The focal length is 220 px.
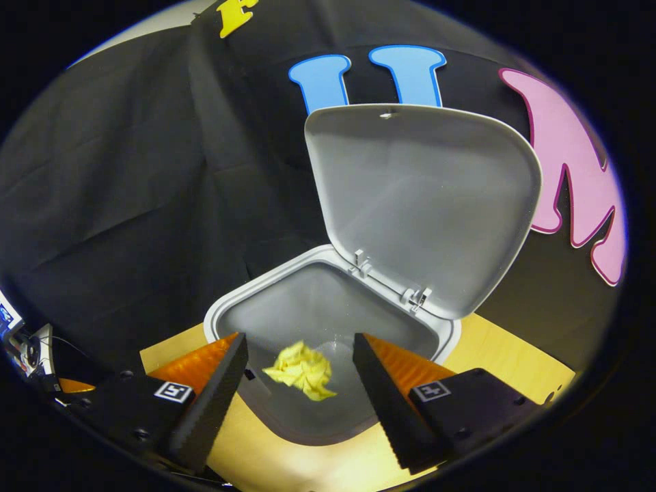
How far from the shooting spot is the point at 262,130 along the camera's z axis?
1.928 feet

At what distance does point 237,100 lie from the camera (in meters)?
0.503

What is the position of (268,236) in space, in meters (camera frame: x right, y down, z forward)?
(-0.213, -0.041, 0.761)

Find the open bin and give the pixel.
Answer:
(236, 311)

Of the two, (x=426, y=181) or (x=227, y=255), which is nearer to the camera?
(x=426, y=181)

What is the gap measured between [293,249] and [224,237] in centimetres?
26.3

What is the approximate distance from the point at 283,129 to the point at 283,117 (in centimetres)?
4.4

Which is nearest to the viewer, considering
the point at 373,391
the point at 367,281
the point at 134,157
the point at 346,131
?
the point at 373,391

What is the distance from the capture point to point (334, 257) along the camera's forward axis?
1.090 ft

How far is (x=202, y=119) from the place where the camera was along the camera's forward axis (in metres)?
0.475

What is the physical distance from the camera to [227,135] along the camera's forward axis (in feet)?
1.791

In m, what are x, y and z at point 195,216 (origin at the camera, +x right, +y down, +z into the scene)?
(-0.446, -0.117, 0.638)

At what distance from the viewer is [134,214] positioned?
49.7cm

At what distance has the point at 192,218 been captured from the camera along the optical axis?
633mm

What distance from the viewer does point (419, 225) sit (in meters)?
0.205

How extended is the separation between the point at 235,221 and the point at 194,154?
309 mm

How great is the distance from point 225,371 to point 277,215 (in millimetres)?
640

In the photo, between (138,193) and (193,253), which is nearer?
(138,193)
